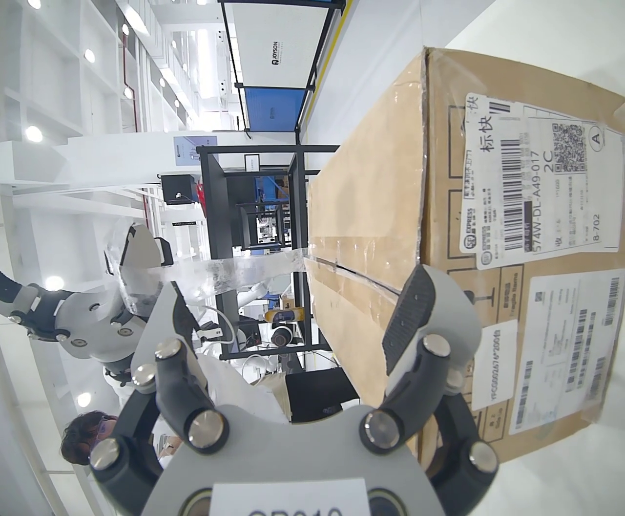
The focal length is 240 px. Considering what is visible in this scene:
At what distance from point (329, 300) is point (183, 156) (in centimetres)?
323.9

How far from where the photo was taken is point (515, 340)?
0.13m

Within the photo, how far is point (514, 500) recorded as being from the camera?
0.23 metres

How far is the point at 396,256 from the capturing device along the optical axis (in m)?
0.14

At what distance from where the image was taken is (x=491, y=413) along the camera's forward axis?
13.3 cm

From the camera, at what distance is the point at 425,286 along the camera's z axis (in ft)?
0.29

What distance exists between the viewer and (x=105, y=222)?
12.209 ft

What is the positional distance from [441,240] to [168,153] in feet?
11.32

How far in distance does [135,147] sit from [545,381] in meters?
3.71

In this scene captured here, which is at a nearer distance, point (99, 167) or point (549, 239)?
point (549, 239)

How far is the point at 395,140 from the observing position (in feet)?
0.45

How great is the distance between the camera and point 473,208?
11.5 centimetres

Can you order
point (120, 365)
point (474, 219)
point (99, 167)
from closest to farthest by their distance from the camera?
1. point (474, 219)
2. point (120, 365)
3. point (99, 167)

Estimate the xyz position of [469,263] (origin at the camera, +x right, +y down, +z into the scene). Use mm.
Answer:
(84, 3, 119)

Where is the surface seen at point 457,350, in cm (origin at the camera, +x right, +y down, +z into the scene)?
(5.0, 3.0, 7.6)

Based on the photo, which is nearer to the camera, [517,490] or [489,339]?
[489,339]
